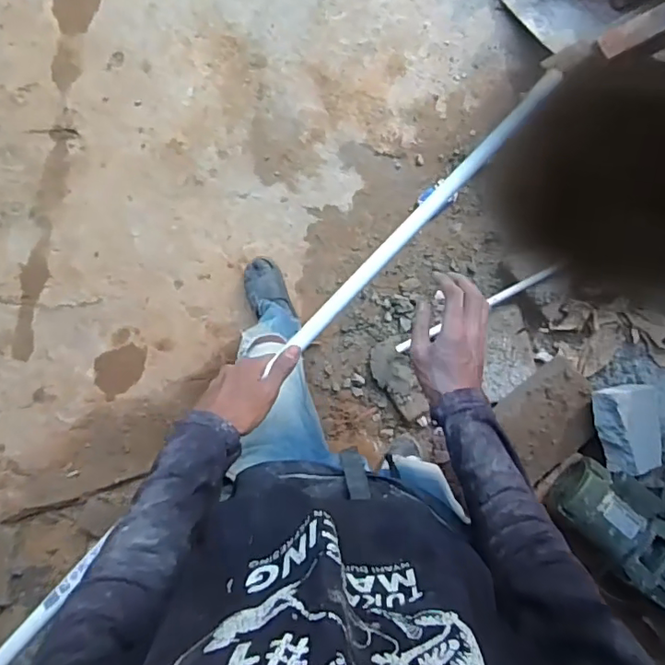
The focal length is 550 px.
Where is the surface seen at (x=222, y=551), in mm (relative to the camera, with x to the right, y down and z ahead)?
(-90, 181, 488)

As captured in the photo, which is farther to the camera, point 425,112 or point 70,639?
point 425,112

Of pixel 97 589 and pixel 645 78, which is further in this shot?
pixel 645 78

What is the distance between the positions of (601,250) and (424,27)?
77.2cm

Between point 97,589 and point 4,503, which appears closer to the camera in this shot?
point 97,589

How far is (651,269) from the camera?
1.353 m

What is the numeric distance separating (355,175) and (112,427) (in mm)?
936

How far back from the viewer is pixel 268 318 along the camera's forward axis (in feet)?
4.025

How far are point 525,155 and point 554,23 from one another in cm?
35.6

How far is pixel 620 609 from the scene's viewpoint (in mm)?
1390

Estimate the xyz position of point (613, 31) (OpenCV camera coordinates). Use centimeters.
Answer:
(66.9, -71.6, 120.1)

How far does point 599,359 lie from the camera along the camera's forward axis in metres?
1.440

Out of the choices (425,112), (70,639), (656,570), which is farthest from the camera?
(425,112)

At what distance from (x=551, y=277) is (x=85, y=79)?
1329 mm

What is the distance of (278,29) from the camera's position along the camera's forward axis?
1442 millimetres

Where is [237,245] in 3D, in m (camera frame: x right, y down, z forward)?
(-0.250, -0.239, 1.482)

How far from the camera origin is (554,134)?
134.7cm

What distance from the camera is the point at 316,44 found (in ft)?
4.733

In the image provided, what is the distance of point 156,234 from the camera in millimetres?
1486

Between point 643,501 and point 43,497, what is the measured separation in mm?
1499

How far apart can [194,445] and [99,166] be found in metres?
1.178

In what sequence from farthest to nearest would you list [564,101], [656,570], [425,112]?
[425,112] > [564,101] > [656,570]

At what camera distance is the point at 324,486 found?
60.9 centimetres
